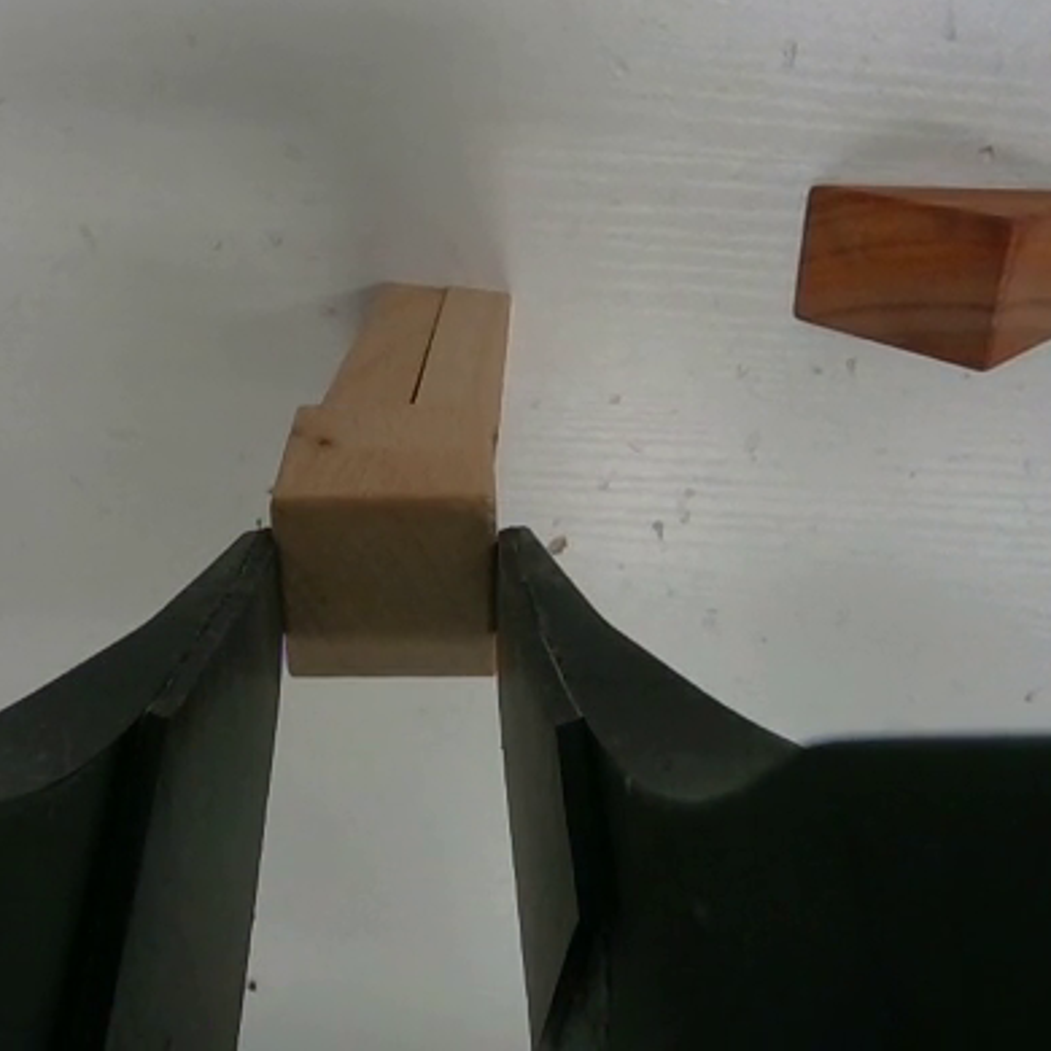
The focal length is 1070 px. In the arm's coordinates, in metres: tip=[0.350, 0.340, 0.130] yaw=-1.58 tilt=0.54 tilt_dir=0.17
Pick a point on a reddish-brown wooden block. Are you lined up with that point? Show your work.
Reddish-brown wooden block: at (958, 276)
Spot straight below the gripper: (391, 549)
Error right in the picture ≈ 0.098 m
Error up in the picture ≈ 0.023 m
Picture right, in the arm's axes = (cos(yaw), sin(yaw)) = (cos(-1.58), sin(-1.58)) = (-0.009, -1.000)
Picture up, in the arm's axes = (-sin(yaw), cos(yaw)) = (1.000, -0.009)
Move = error right × picture right + error up × picture up = 0.098 × (-0.009, -1.000) + 0.023 × (1.000, -0.009) = (0.022, -0.098) m
New position = tip + move = (0.350, 0.340) + (0.022, -0.098) = (0.372, 0.242) m
Length of the move = √(0.022² + (-0.098)²) = 0.100 m
Lined up (within 0.02 m)? 0.100 ≥ 0.02, so no
